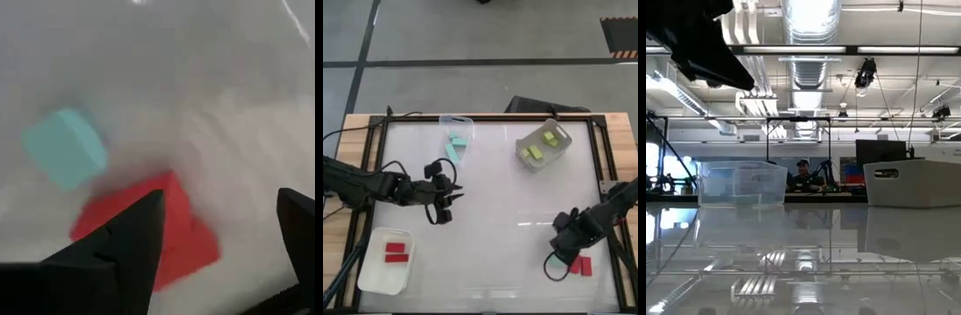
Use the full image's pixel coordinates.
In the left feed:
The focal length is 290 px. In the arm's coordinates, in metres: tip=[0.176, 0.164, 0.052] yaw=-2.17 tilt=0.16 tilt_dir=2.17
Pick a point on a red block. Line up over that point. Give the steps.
Red block: at (172, 222)
Spot straight below the gripper: (225, 134)
Offset right in the image ≈ -0.028 m
Offset up in the image ≈ -0.044 m
Image right, in the arm's axes = (cos(yaw), sin(yaw)) = (cos(-2.17), sin(-2.17)) = (-0.564, -0.826)
Image up, in the arm's axes = (-sin(yaw), cos(yaw)) = (0.826, -0.564)
Move = offset right × image right + offset up × image up = -0.028 × (-0.564, -0.826) + (-0.044) × (0.826, -0.564) = (-0.021, 0.048) m
Goal = tip + move = (0.176, 0.164) + (-0.021, 0.048) = (0.155, 0.212) m
Length of the move = √((-0.021)² + 0.048²) = 0.052 m
Lined up before moving (within 0.02 m)? 0.052 ≥ 0.02, so no
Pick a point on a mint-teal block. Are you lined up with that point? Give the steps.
Mint-teal block: at (62, 146)
Spot straight below the gripper: (225, 134)
Offset right in the image ≈ -0.096 m
Offset up in the image ≈ -0.010 m
Image right, in the arm's axes = (cos(yaw), sin(yaw)) = (cos(-2.17), sin(-2.17)) = (-0.564, -0.826)
Image up, in the arm's axes = (-sin(yaw), cos(yaw)) = (0.826, -0.564)
Move = offset right × image right + offset up × image up = -0.096 × (-0.564, -0.826) + (-0.010) × (0.826, -0.564) = (0.046, 0.085) m
Goal = tip + move = (0.176, 0.164) + (0.046, 0.085) = (0.222, 0.249) m
Length of the move = √(0.046² + 0.085²) = 0.097 m
Lined up (within 0.02 m)? 0.097 ≥ 0.02, so no
